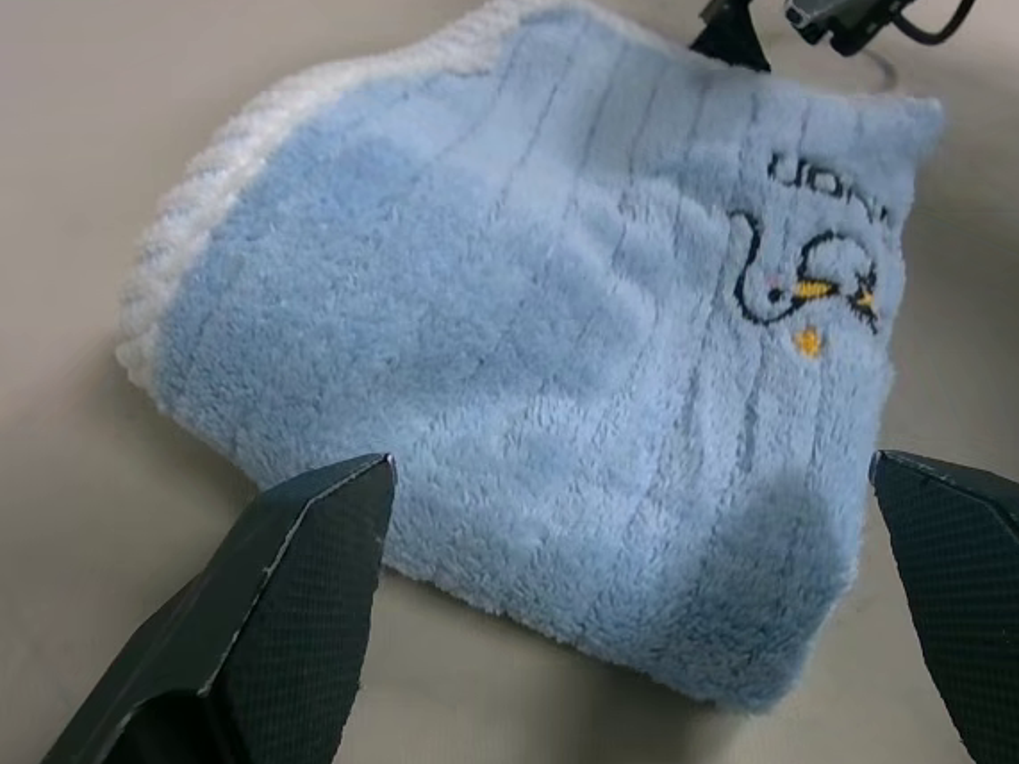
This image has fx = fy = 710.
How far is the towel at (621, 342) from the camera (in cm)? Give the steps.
True size ≈ 12.4 cm
Opposite edges: (161, 209), (881, 418)
Size in the image = √((881 - 161)² + (418 - 209)²) = 750 px
Depth = focal length · true size / size in the image = 710 · 12.4 / 750 = 11.7 cm
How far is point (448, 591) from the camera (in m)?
0.109
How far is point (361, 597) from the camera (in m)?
0.086
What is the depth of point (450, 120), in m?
0.140
